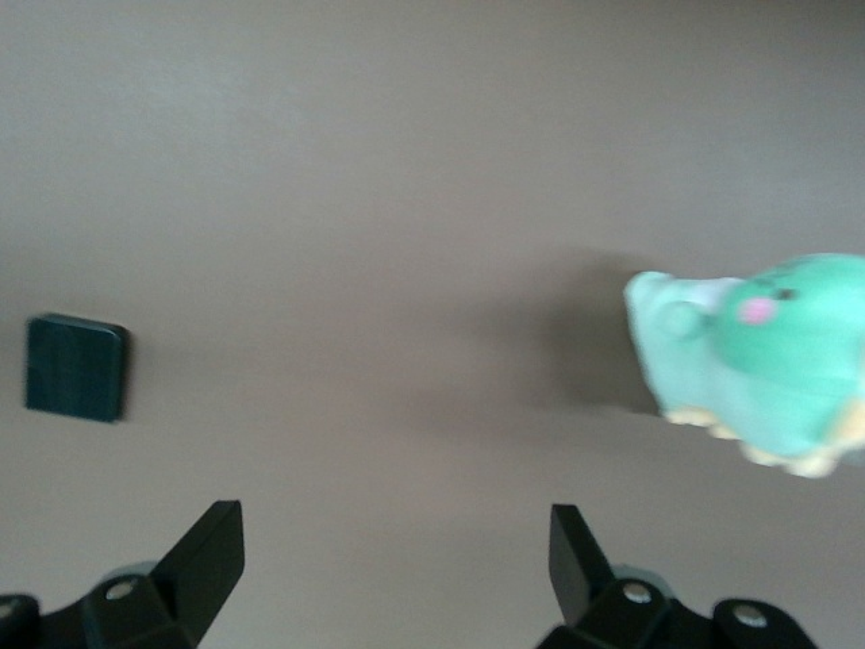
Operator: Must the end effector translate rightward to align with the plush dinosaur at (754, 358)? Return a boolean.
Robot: True
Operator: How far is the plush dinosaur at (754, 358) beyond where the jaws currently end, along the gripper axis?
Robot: Looking down the gripper's axis, the fingertips are behind the plush dinosaur at (754, 358) by 5.5in.
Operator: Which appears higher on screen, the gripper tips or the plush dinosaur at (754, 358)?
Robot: In the image, the plush dinosaur at (754, 358) appears higher than the gripper tips.
